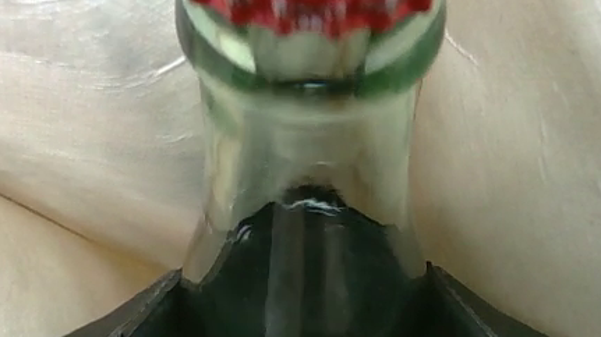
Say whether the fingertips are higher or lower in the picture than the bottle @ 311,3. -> lower
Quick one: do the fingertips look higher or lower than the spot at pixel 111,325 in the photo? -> higher
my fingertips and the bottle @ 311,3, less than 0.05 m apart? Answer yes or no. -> no
